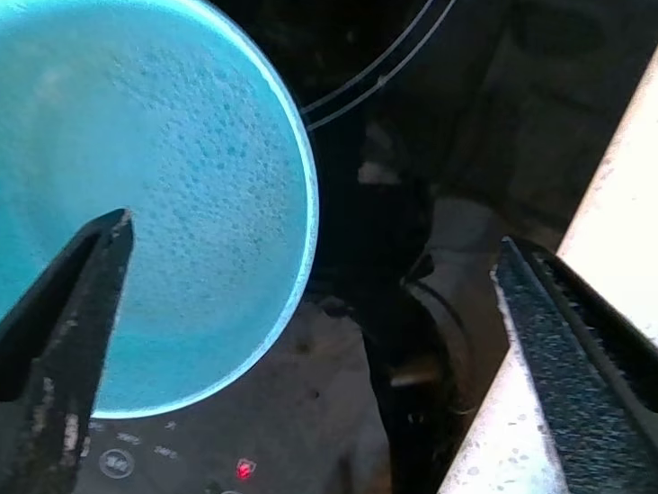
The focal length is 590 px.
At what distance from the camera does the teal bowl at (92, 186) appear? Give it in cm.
17.9cm.

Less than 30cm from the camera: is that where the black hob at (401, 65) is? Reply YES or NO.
YES.

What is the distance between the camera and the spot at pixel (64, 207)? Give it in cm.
17.9cm.

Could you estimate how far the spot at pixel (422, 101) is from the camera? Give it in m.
0.182m.

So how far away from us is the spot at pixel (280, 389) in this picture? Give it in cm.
20.5cm.

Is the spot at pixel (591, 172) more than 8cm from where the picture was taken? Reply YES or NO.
YES.

